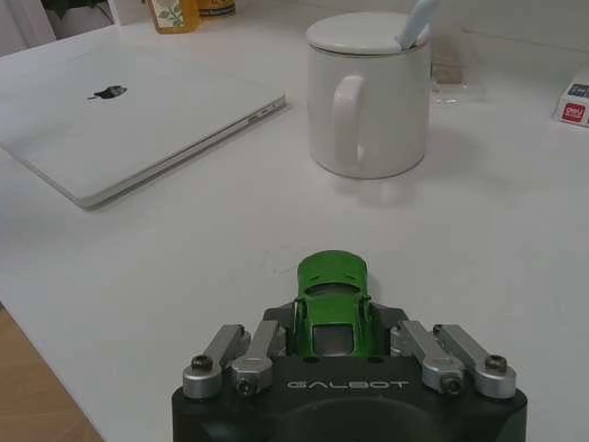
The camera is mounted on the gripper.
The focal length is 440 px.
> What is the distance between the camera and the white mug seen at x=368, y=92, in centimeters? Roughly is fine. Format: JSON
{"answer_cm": 27}
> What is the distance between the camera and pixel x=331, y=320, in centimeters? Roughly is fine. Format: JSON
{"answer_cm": 18}
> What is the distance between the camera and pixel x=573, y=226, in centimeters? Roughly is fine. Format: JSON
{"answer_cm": 26}
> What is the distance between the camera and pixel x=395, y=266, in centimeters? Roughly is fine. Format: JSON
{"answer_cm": 24}
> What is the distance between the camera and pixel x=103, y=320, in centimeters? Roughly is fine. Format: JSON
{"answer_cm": 23}
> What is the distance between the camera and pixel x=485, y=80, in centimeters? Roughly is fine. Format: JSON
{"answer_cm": 43}
